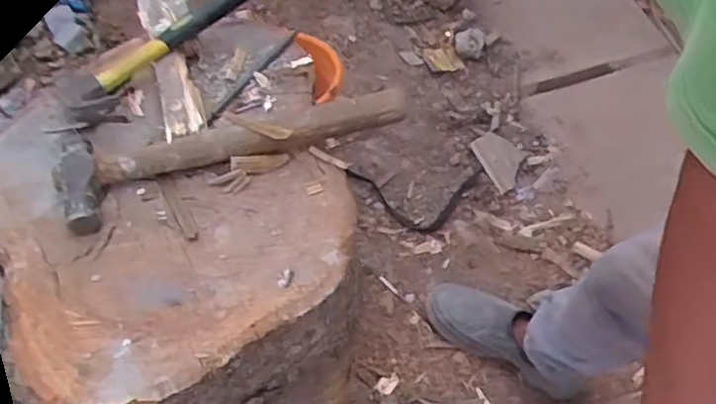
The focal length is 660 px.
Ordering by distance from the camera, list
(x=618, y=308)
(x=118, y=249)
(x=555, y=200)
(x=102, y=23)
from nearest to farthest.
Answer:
(x=118, y=249), (x=618, y=308), (x=555, y=200), (x=102, y=23)

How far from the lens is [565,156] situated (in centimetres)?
138.1

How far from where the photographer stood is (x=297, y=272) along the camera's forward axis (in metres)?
0.557

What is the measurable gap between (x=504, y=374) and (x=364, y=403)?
0.231m

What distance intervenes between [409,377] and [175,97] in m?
0.643

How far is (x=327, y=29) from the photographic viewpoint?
146.1 centimetres

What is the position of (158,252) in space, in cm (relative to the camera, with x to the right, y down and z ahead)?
(-16.7, 4.2, 55.6)

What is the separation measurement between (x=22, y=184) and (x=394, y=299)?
2.265 ft

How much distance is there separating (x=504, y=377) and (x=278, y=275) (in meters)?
0.629

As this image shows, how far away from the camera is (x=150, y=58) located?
0.634m

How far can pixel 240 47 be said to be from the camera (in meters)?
0.696

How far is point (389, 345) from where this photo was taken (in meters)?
1.098

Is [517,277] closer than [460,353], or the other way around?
[460,353]

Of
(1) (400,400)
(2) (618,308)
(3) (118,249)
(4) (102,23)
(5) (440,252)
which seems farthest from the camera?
(4) (102,23)

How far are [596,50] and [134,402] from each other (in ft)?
4.570

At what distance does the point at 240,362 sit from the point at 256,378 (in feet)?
0.181

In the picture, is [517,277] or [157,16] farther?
[517,277]

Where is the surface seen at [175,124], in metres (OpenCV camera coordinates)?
(-0.165, -0.070, 0.597)

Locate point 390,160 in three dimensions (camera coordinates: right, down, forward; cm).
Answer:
(6.4, -8.2, 131.3)

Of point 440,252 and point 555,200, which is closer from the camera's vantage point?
point 440,252

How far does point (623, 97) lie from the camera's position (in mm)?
1443

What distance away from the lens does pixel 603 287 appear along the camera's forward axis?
0.691m

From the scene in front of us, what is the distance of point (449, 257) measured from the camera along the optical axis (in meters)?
1.180
